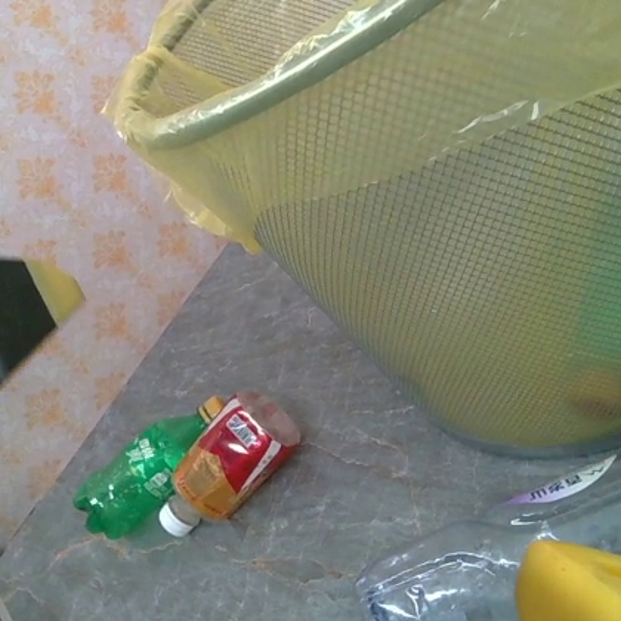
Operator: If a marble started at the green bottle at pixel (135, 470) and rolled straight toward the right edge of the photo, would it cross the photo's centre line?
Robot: yes
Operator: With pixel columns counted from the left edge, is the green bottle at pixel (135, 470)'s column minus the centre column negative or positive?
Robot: negative
